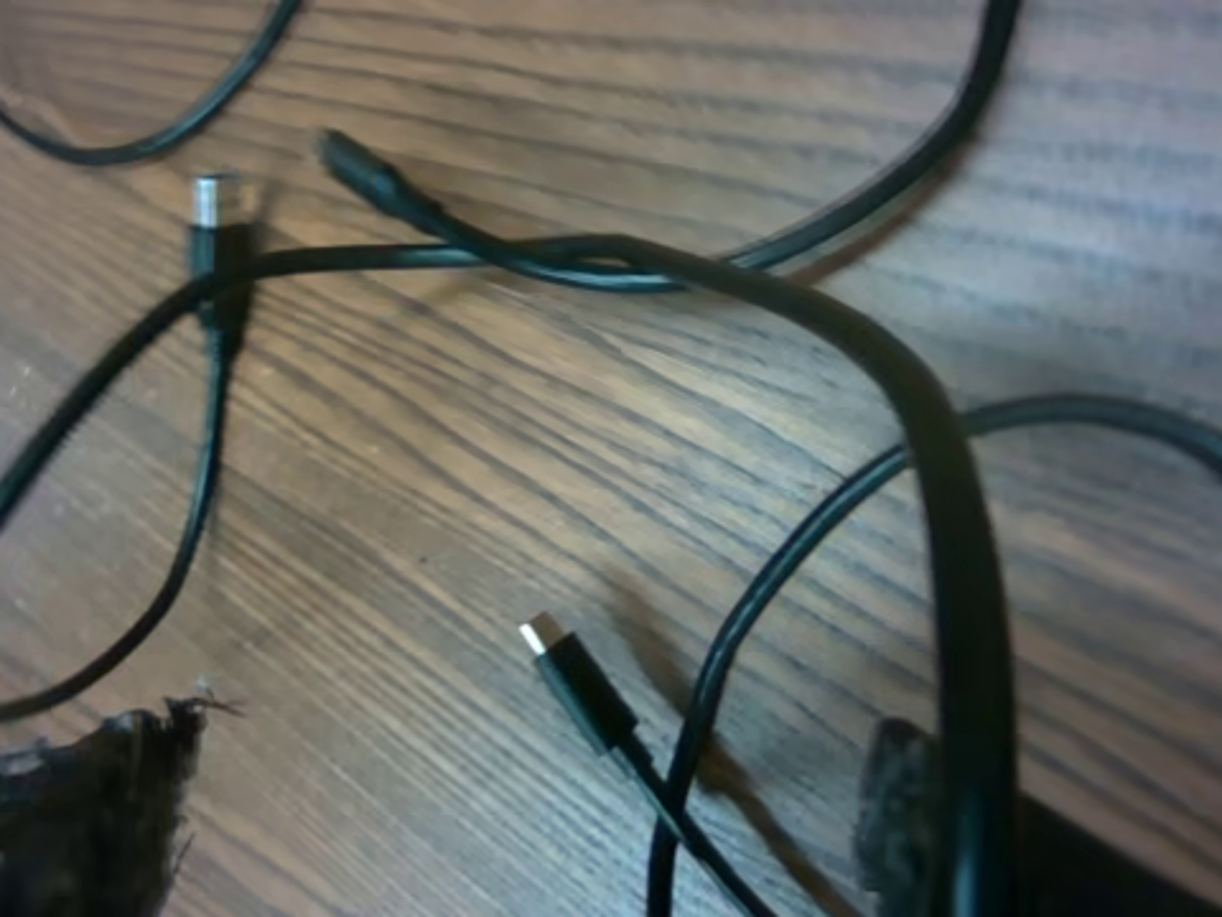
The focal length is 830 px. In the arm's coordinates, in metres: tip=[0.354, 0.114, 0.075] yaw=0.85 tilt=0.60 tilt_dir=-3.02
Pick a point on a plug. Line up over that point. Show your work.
Plug: at (553, 650)
Spot straight below the gripper: (714, 612)
Gap right in the picture ~ -0.028 m
Gap up in the picture ~ -0.007 m
Picture right, in the arm's axes = (cos(yaw), sin(yaw)) = (cos(0.85), sin(0.85)) = (0.660, 0.751)
Picture up, in the arm's axes = (-sin(yaw), cos(yaw)) = (-0.751, 0.660)
Move = gap right * picture right + gap up * picture up = -0.028 * (0.660, 0.751) + (-0.007) * (-0.751, 0.660) = (-0.013, -0.026) m
Target = tip + move = (0.354, 0.114) + (-0.013, -0.026) = (0.341, 0.088) m
Distance to move = sqrt((-0.013)**2 + (-0.026)**2) = 0.029 m
Already lined up (within 0.02 m)? 0.029 >= 0.02, so no
